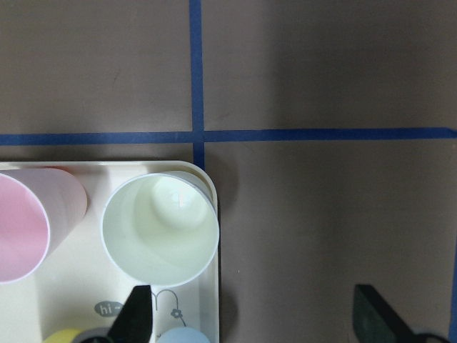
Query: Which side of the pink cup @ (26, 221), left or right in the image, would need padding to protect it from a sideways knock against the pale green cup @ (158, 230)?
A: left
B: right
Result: B: right
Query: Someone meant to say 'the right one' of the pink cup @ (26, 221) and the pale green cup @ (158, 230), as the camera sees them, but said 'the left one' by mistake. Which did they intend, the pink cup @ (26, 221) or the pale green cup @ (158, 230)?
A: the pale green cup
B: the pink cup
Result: A: the pale green cup
